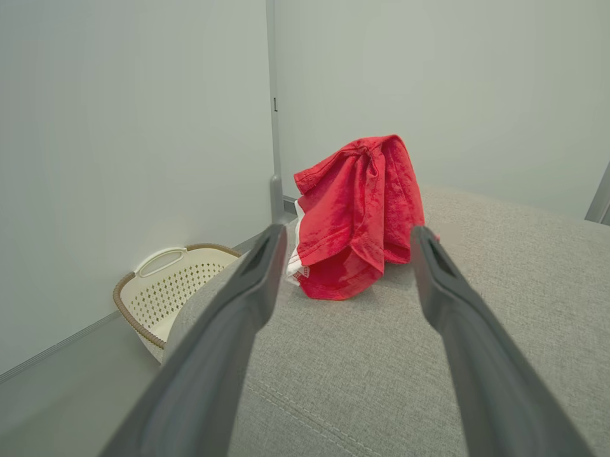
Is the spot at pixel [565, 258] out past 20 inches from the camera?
no
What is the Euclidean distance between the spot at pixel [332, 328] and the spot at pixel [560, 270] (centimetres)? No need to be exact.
27 centimetres
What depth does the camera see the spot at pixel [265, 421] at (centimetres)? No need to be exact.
25 centimetres
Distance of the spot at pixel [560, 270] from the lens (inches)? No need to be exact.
13 inches
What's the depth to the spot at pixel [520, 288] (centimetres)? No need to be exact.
30 centimetres
